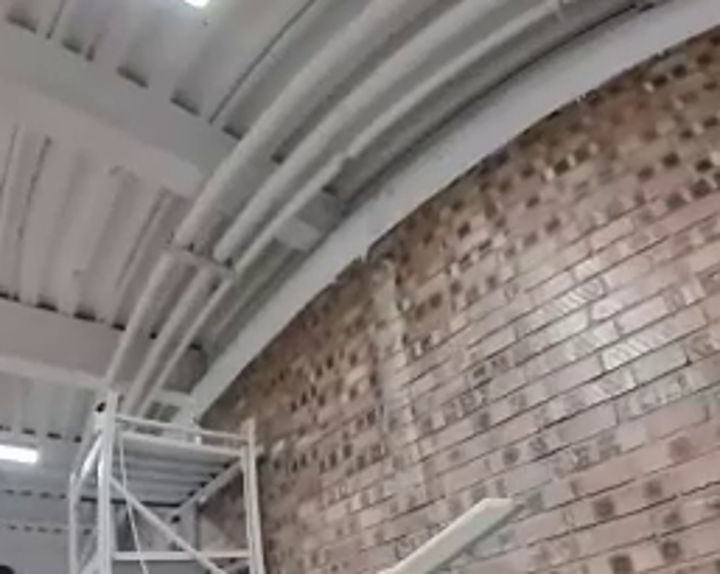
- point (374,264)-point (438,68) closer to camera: point (438,68)
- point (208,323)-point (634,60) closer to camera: point (634,60)
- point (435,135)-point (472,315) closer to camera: point (472,315)
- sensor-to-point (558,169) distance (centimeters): 114
